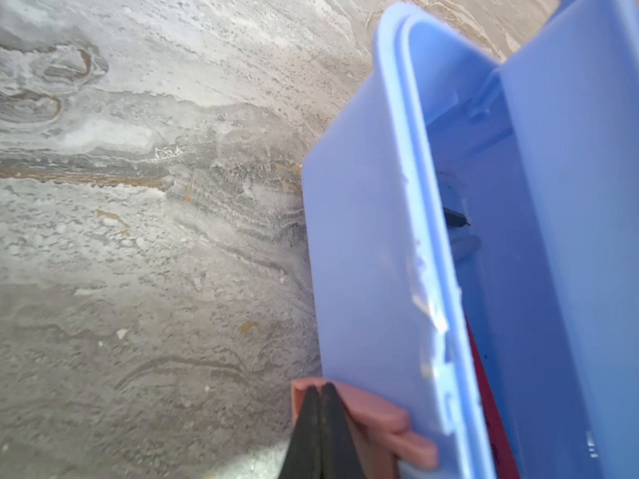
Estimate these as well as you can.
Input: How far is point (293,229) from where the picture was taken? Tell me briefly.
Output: Point (293,229) sits about 15.1 cm away.
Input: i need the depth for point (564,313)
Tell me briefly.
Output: That's 9.0 cm.
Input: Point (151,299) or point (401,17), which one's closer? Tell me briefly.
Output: Point (401,17).
